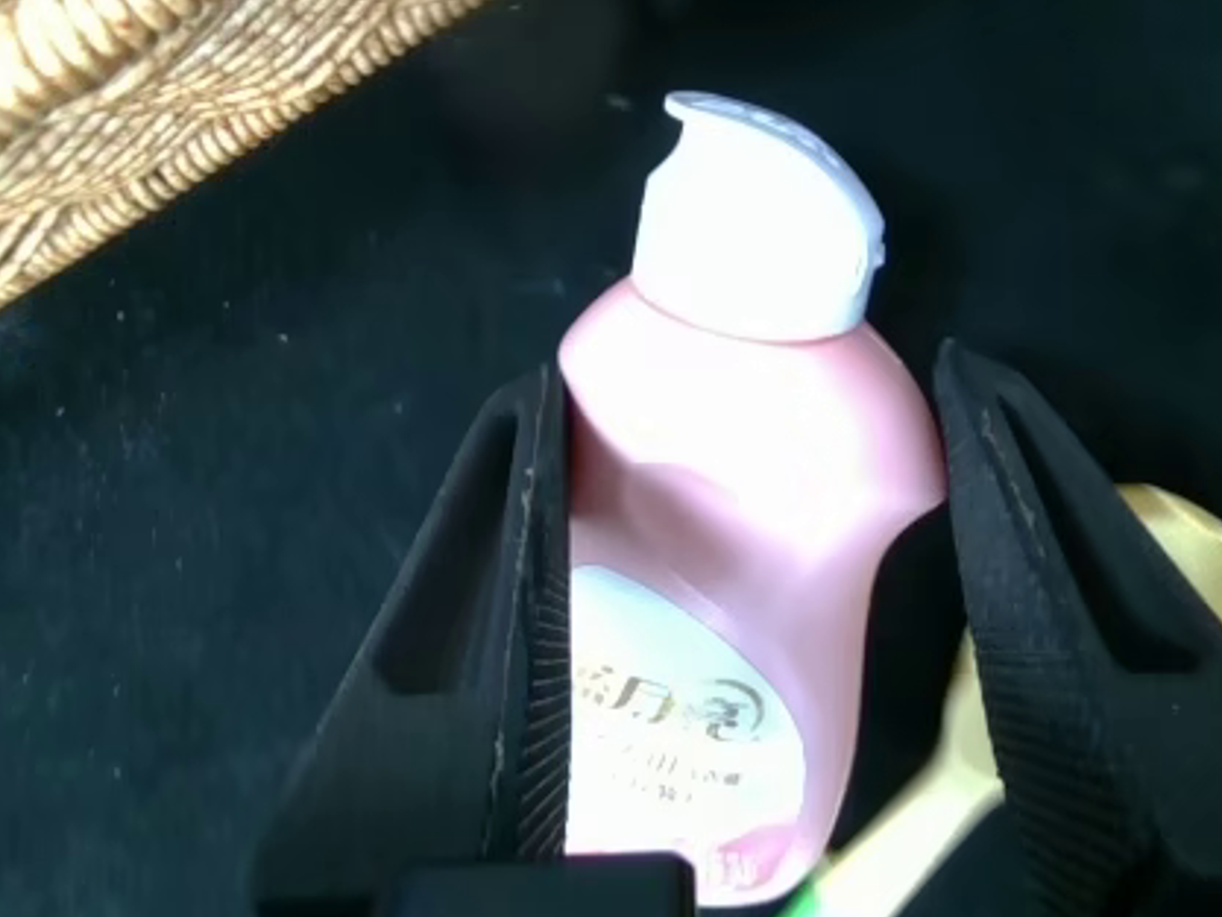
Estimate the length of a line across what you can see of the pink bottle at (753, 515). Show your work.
Physical size: about 10.4 cm
Edges: (746, 105), (760, 899)
Apparent size = sqrt((760 - 746)^2 + (899 - 105)^2) = 794 px
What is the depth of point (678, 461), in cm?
11.3
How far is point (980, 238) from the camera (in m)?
0.14
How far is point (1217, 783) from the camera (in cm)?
6.8
